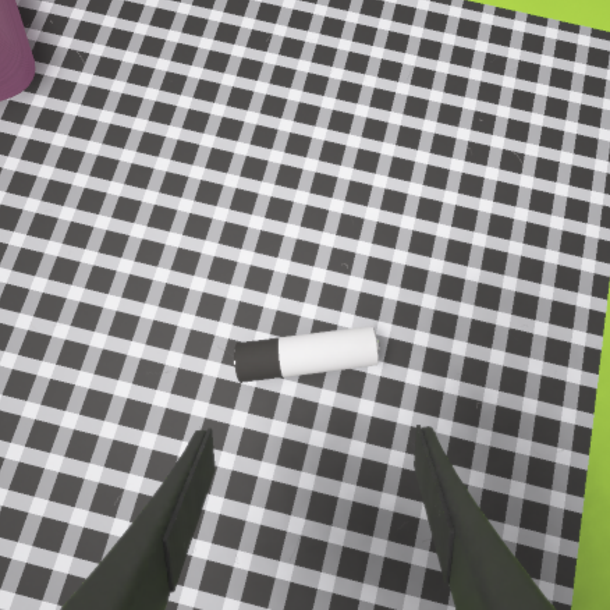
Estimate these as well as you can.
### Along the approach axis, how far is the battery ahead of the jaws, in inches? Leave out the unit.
2.0

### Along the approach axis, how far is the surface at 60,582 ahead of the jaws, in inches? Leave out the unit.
1.2

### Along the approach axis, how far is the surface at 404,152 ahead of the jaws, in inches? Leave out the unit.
4.1

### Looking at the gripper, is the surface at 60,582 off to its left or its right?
left

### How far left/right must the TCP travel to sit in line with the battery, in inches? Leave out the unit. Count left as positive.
+0.2

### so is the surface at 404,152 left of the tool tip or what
Nope.

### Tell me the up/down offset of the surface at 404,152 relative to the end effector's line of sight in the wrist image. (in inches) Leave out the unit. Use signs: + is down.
-2.5

